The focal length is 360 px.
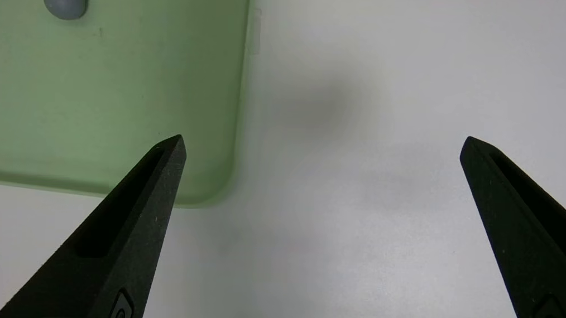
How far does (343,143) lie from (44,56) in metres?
0.22

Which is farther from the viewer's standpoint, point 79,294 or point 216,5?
point 216,5

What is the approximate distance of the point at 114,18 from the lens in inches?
10.34

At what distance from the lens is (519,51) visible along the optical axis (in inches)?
9.79

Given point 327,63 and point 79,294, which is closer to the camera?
point 79,294

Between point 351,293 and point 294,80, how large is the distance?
0.16 meters

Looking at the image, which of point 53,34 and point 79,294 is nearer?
point 79,294

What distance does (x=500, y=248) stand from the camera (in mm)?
101

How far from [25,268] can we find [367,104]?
0.28m

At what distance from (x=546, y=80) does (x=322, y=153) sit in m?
0.16

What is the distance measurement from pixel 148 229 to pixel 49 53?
235 millimetres

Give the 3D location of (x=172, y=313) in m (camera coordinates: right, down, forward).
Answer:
(-0.080, 0.112, 0.262)

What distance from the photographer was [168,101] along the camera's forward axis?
0.26 m

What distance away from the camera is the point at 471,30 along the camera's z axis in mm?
251

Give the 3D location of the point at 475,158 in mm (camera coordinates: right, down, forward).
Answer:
(63, 0, 118)

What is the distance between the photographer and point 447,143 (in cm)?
25.1

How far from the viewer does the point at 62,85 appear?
26.5cm

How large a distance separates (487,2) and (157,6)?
0.759ft

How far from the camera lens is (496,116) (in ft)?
0.82

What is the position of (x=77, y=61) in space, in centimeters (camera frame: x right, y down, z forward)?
(-14.7, -7.0, 26.4)

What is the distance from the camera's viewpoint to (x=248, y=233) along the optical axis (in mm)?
258
